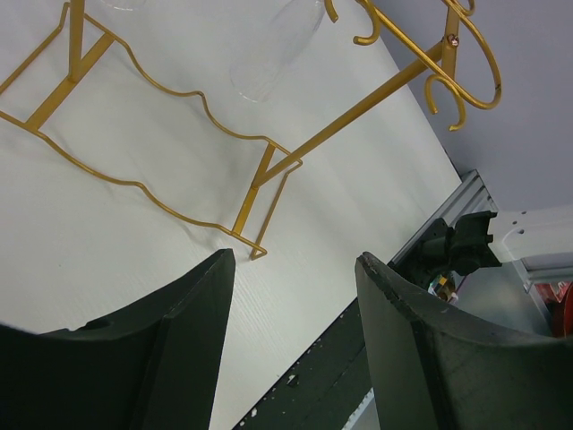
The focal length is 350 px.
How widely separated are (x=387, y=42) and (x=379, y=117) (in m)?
0.206

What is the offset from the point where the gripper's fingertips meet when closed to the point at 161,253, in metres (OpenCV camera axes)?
(-0.156, 0.027, 0.268)

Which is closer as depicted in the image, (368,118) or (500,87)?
(500,87)

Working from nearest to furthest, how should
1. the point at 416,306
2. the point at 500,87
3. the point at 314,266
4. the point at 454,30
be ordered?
the point at 416,306 < the point at 454,30 < the point at 500,87 < the point at 314,266

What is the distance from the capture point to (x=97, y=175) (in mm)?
398

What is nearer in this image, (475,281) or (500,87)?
(500,87)

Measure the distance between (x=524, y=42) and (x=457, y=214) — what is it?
346mm

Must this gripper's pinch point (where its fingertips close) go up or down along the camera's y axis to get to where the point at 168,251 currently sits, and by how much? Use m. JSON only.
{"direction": "down", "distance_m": 0.024}

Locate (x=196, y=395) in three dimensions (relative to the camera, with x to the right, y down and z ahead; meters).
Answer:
(-0.027, 0.051, 0.098)

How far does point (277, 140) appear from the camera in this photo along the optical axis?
54.7 cm

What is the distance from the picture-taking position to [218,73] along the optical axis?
52.0cm

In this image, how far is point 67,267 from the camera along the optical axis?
364 millimetres

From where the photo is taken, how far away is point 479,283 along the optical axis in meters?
0.733

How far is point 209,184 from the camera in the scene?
471 mm

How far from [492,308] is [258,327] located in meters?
0.549

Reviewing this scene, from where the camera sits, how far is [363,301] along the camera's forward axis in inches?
5.17

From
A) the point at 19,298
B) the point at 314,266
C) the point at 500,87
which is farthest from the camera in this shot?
the point at 314,266

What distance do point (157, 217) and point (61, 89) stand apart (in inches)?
6.57

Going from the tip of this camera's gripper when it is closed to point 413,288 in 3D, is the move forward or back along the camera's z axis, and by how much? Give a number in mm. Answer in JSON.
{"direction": "back", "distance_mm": 48}

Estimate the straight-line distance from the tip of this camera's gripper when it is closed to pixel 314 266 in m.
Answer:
0.386

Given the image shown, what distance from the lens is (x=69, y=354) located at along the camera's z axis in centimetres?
4.5

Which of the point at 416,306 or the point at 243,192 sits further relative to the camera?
the point at 243,192

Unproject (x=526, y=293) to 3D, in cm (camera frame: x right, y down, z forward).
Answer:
(56.0, 18.5, 82.2)

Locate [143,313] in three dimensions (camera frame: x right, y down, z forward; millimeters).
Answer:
(-35, 23, 82)

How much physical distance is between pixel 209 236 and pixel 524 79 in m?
0.666

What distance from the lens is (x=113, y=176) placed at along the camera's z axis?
0.409 m

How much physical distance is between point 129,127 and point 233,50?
216 mm
